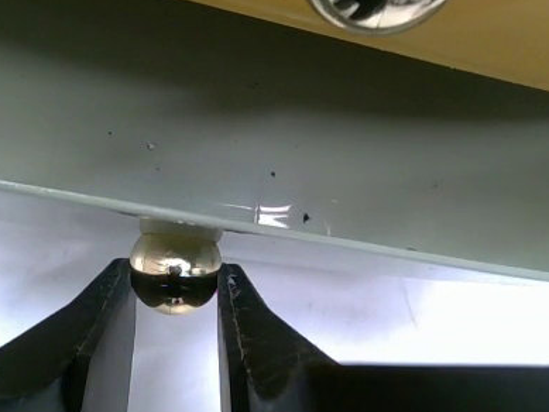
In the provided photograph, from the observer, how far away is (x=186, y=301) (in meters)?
0.134

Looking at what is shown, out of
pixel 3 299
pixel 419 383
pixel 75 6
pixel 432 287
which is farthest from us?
pixel 432 287

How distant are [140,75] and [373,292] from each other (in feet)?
0.474

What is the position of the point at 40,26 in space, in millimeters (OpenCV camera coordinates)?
(-51, -39, 114)

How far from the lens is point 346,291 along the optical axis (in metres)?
0.226

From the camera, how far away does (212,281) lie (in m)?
0.134

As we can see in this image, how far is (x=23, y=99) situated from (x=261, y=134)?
5.3 centimetres

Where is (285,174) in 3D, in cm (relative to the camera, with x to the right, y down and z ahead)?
(0.2, -0.7, 13.0)

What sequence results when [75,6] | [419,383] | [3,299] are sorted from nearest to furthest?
[419,383] → [75,6] → [3,299]

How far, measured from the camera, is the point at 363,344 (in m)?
0.227

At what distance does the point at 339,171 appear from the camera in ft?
0.438

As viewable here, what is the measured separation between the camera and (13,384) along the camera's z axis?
0.065 meters

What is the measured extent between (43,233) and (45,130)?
7.5cm

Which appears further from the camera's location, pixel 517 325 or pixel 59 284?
pixel 517 325

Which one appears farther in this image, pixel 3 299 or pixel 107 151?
pixel 3 299

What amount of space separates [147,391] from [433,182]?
121mm

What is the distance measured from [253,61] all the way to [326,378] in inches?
3.95

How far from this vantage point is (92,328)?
93mm

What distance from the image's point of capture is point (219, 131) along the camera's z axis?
12.5 centimetres

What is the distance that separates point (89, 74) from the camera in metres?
0.117

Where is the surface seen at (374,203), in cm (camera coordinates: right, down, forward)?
(2.3, 0.0, 13.6)

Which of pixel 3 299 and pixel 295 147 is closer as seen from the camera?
pixel 295 147

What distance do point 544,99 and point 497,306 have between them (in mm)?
133
